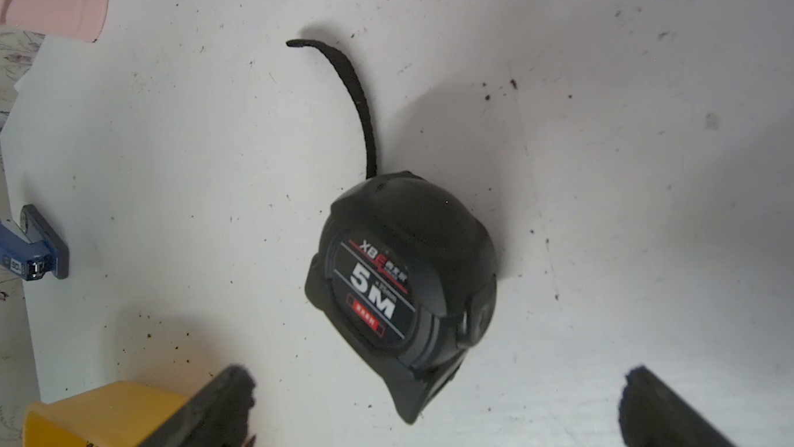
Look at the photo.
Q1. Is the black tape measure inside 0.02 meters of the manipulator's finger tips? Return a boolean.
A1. False

